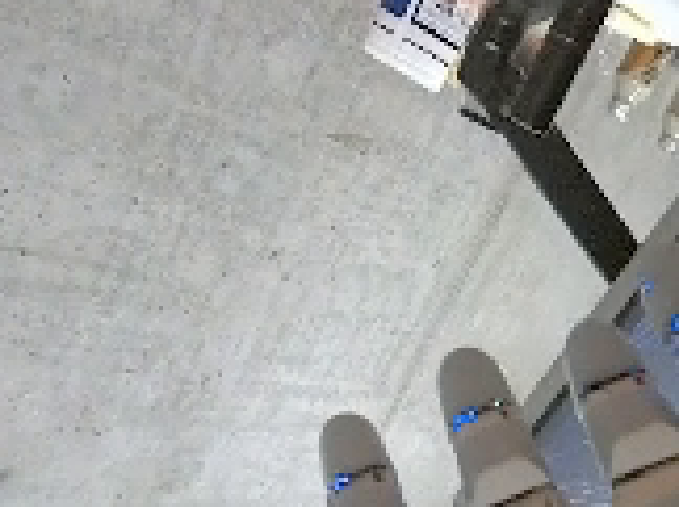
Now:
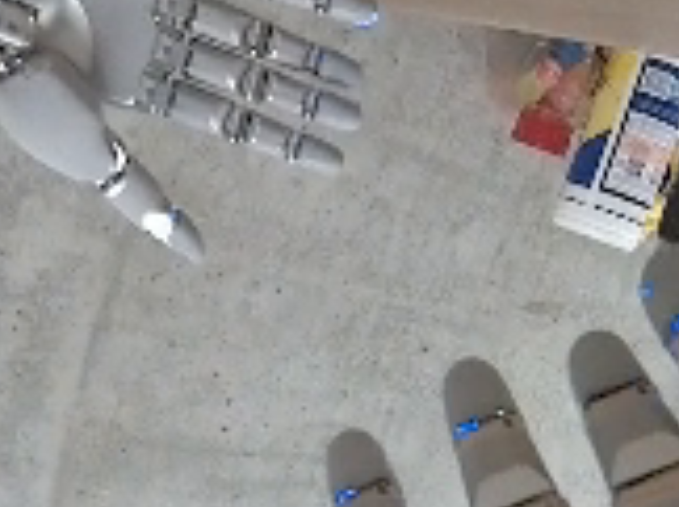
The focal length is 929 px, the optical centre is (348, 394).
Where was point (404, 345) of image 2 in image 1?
[203, 158]
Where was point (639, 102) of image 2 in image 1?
out of view
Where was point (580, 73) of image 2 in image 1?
out of view
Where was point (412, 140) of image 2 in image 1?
out of view
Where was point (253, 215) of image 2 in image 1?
out of view
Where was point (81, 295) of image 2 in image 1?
out of view
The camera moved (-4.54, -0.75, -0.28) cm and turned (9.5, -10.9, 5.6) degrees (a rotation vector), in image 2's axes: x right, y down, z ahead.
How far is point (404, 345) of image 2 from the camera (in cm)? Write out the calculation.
Same point in image 1: (203, 158)
Lens distortion: small, but non-square pixels can throw off triangulation
Estimated depth: about 122.1 cm
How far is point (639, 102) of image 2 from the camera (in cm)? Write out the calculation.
Same point in image 1: out of view, so can't triangulate
Estimated depth: about 102.4 cm
